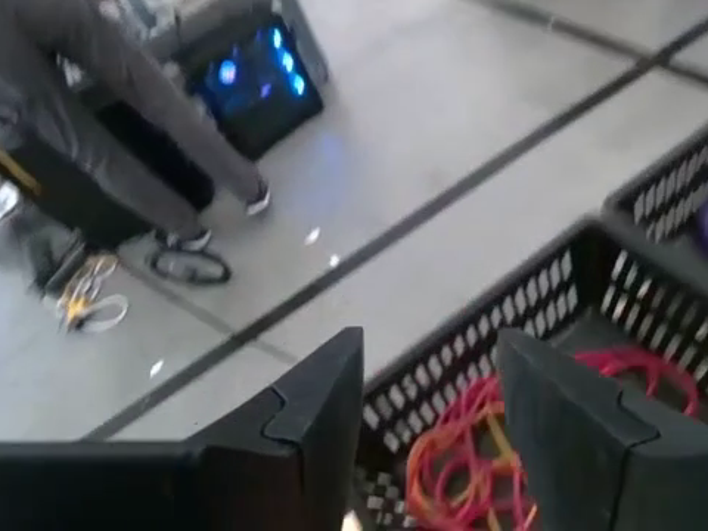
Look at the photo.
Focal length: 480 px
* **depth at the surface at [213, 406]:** 151 cm.
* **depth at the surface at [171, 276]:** 189 cm.
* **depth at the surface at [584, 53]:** 194 cm.
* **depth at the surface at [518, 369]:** 9 cm.
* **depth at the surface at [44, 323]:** 207 cm.
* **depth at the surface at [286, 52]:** 217 cm.
